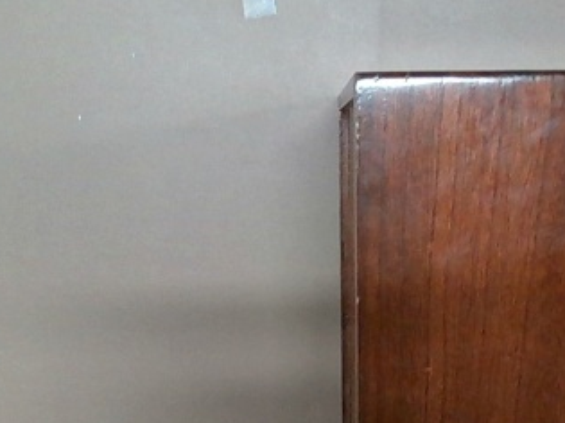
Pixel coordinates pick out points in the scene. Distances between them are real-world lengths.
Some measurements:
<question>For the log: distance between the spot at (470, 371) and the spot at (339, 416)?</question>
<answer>24.3 centimeters</answer>
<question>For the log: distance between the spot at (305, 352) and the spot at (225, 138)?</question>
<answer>18.5 centimeters</answer>
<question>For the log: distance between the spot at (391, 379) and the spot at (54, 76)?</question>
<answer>35.9 centimeters</answer>
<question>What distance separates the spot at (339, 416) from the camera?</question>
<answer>57.5 centimeters</answer>
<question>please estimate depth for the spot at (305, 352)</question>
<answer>57.1 centimeters</answer>
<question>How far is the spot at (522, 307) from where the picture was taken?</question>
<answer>35.1 centimeters</answer>
